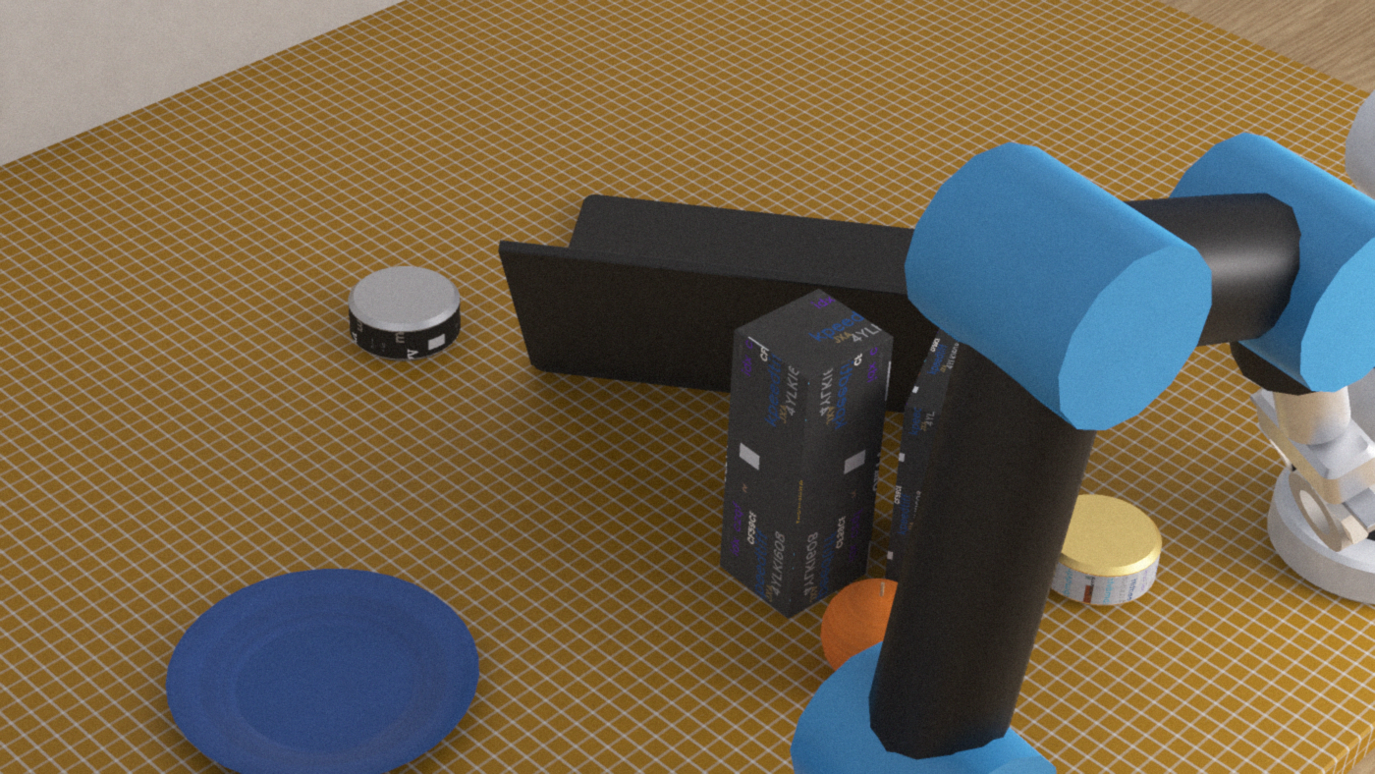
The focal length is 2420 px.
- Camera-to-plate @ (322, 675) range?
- From the look of it, the plate @ (322, 675) is 1.56 metres from the camera.
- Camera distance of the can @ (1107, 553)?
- Seen from the camera, the can @ (1107, 553) lies at a depth of 1.64 metres.
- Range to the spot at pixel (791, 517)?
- The spot at pixel (791, 517) appears at a camera distance of 1.58 metres.
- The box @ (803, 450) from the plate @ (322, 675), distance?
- The segment joining the box @ (803, 450) and the plate @ (322, 675) has a length of 0.34 metres.
